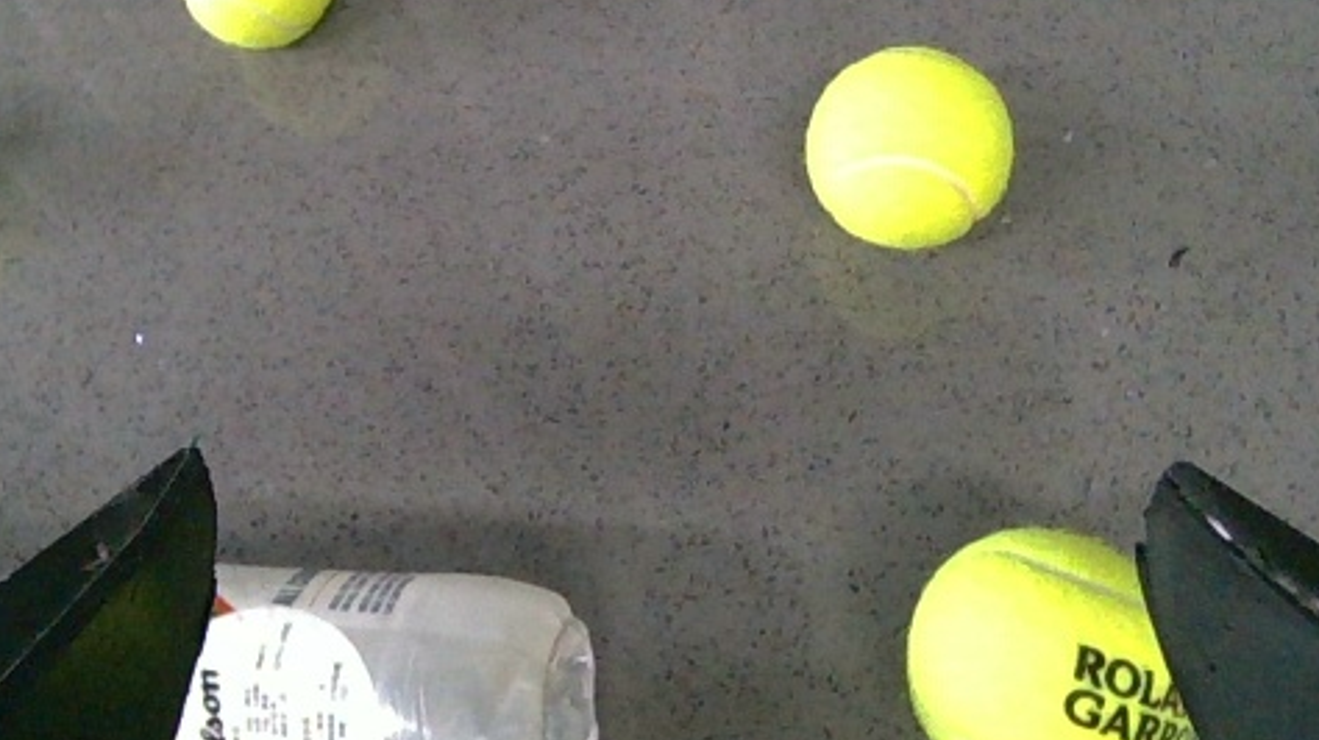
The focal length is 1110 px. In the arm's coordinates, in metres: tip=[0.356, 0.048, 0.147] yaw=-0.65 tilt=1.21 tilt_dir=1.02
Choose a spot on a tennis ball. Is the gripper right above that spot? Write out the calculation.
Tennis ball: at (1044, 691)
Going straight down, the gripper lands: below the picture
Offset right in the picture ≈ 0.058 m
Offset up in the picture ≈ 0.030 m
Picture right, in the arm's axes = (cos(yaw), sin(yaw)) = (cos(-0.65), sin(-0.65)) = (0.796, -0.605)
Picture up, in the arm's axes = (-sin(yaw), cos(yaw)) = (0.605, 0.796)
Move = offset right * picture right + offset up * picture up = 0.058 * (0.796, -0.605) + 0.030 * (0.605, 0.796) = (0.064, -0.011) m
Target = tip + move = (0.356, 0.048) + (0.064, -0.011) = (0.420, 0.037) m
Length of the move = sqrt(0.064^2 + (-0.011)^2) = 0.065 m
Lined up (within 0.02 m)? 0.065 >= 0.02, so no
